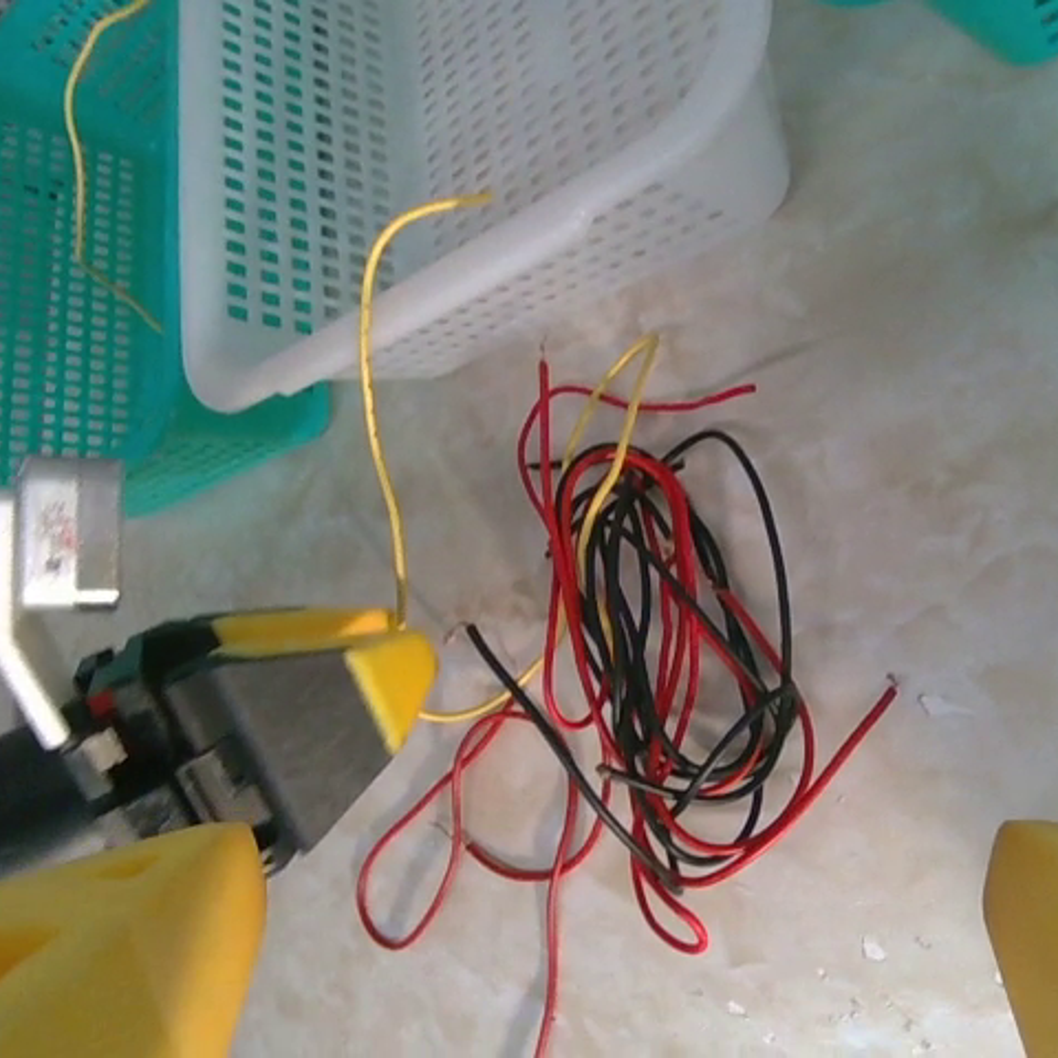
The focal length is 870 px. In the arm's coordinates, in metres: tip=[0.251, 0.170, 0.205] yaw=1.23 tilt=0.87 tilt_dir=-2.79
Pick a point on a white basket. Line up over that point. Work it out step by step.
White basket: at (466, 155)
Going straight down, the gripper lands at: (1029, 758)
Offset right in the picture ≈ -0.223 m
Offset up in the picture ≈ 0.273 m
Picture right, in the arm's axes = (cos(yaw), sin(yaw)) = (cos(1.23), sin(1.23)) = (0.334, 0.942)
Picture up, in the arm's axes = (-sin(yaw), cos(yaw)) = (-0.942, 0.334)
Move = offset right · picture right + offset up · picture up = -0.223 · (0.334, 0.942) + 0.273 · (-0.942, 0.334) = (-0.332, -0.119) m
Goal = tip + move = (0.251, 0.170) + (-0.332, -0.119) = (-0.081, 0.051) m
Distance to move = √((-0.332)² + (-0.119)²) = 0.353 m
Lined up already (within 0.02 m)? 0.353 ≥ 0.02, so no
